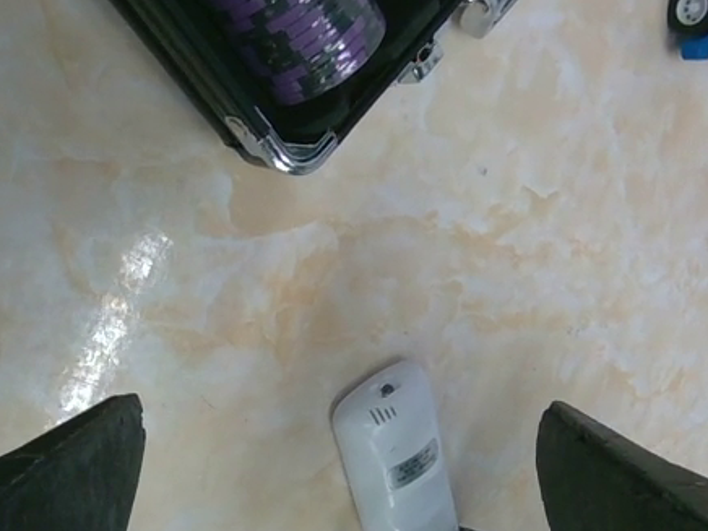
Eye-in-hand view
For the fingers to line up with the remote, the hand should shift 2.6 cm right.
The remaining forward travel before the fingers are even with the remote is 5.3 cm.
